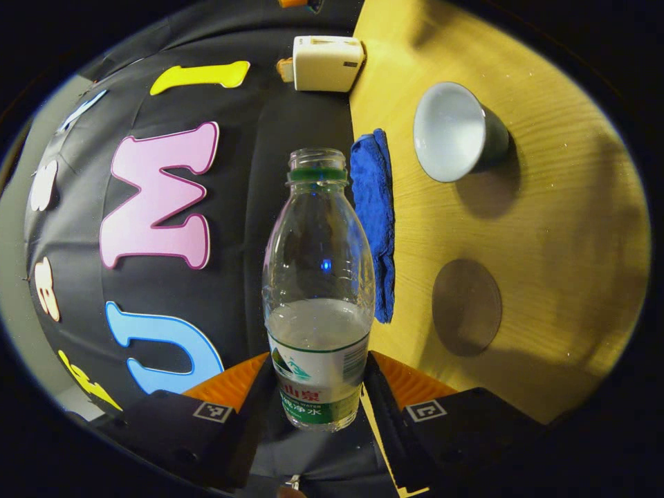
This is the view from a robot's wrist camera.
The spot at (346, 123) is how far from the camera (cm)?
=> 48.0 cm
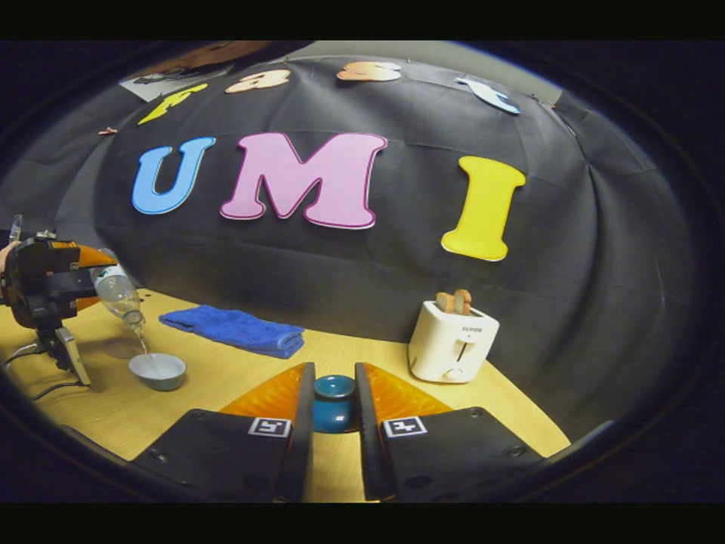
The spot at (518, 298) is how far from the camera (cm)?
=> 49.6 cm
